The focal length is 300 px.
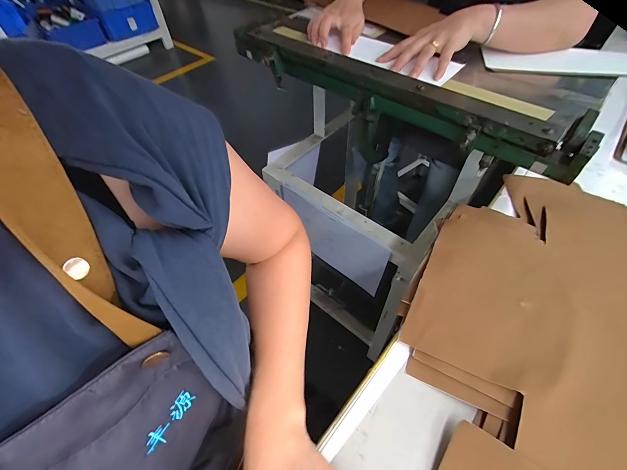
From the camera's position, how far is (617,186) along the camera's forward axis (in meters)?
0.513

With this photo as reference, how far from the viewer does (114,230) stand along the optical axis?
0.156 m

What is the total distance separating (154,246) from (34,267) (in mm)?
48

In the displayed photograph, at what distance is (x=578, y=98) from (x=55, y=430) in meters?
0.692

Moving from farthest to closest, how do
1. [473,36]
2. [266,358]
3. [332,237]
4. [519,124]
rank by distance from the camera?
[332,237] → [473,36] → [519,124] → [266,358]

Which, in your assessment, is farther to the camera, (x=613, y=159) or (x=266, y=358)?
(x=613, y=159)

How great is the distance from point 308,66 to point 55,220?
0.518 meters

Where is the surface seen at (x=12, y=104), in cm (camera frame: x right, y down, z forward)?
(-13.2, -5.7, 13.6)

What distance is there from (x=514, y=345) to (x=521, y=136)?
0.266 meters

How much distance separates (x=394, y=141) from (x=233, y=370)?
761mm

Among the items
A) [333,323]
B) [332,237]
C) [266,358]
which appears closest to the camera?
[266,358]

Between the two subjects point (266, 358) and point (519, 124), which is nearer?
point (266, 358)

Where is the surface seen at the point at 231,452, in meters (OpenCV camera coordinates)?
(-0.097, 0.259, 0.357)

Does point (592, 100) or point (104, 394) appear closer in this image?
point (104, 394)

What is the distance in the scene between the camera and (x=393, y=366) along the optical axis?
1.109 ft

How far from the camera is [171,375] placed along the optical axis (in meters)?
0.196

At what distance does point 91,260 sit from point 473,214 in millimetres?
459

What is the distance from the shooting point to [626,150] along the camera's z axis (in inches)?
21.44

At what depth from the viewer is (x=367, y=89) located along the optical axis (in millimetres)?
504

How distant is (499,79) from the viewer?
20.64 inches

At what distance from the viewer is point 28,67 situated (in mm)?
143

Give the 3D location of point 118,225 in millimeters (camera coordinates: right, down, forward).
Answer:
(-99, -5, 157)

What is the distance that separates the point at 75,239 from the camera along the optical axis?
14.8 centimetres
